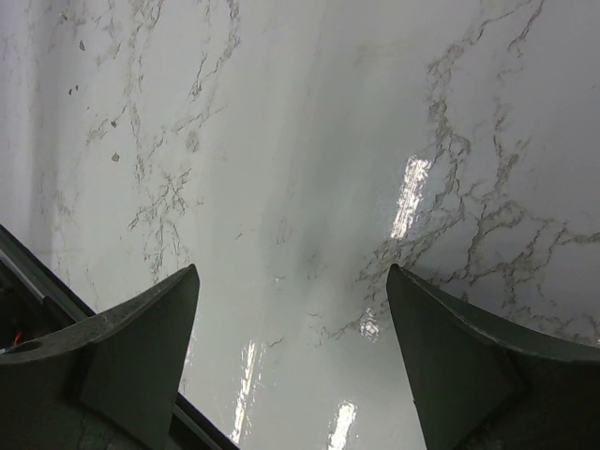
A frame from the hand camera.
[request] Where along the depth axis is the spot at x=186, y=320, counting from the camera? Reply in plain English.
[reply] From where the picture was taken, the spot at x=186, y=320 is about 13 centimetres away.
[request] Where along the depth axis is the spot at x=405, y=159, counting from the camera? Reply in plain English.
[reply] From where the picture was taken, the spot at x=405, y=159 is about 15 centimetres away.
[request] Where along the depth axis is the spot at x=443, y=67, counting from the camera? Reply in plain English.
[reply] From where the picture was taken, the spot at x=443, y=67 is about 14 centimetres away.
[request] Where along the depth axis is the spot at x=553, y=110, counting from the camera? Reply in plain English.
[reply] From where the picture was taken, the spot at x=553, y=110 is about 12 centimetres away.
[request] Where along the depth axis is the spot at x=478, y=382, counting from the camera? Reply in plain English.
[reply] From where the picture was taken, the spot at x=478, y=382 is about 8 centimetres away.
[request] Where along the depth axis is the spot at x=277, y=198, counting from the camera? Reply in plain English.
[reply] From where the picture was taken, the spot at x=277, y=198 is about 19 centimetres away.
